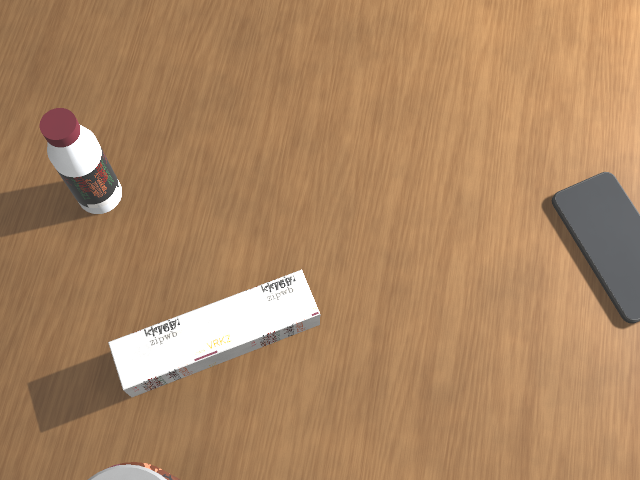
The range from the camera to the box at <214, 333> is 0.701m.
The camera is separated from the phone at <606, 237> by 0.766m.
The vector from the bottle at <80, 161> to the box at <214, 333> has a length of 0.186m.
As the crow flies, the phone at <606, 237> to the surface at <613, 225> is 0.015m.
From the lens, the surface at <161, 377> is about 0.694m away.
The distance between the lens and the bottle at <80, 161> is 0.687m.
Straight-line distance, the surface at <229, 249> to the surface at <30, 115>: 0.254m.
